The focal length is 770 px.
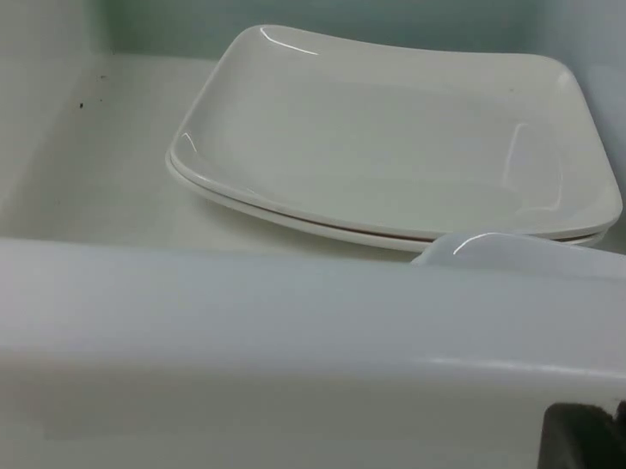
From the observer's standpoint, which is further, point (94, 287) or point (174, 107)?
point (174, 107)

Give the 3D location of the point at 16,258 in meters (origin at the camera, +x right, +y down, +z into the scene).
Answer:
(-0.053, 0.004, 0.139)

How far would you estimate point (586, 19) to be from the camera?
513mm

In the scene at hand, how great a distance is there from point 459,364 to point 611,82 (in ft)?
1.29

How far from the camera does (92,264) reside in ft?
0.46

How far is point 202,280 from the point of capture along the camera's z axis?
0.453 feet

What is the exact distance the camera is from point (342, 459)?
0.14 meters

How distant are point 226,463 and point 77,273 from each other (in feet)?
0.14

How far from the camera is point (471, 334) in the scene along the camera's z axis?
13.1cm

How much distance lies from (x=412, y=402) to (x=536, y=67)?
17.85 inches

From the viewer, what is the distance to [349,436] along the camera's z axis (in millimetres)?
132

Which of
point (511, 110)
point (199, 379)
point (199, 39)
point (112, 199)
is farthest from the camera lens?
point (199, 39)

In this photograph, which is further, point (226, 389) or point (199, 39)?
point (199, 39)

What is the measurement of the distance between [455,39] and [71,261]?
50.3 cm

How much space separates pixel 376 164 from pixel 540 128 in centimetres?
11.2

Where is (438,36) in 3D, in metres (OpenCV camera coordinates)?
(0.094, -0.149, 0.593)

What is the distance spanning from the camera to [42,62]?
1.570ft

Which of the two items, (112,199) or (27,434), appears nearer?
(27,434)

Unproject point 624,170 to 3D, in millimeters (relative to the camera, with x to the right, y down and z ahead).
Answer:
(176, -36, 444)

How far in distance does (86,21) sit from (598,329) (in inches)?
19.81

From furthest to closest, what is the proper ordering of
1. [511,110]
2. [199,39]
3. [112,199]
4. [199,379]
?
[199,39]
[511,110]
[112,199]
[199,379]

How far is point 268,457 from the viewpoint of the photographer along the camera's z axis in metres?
0.14

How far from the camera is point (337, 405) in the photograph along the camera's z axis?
5.02 inches
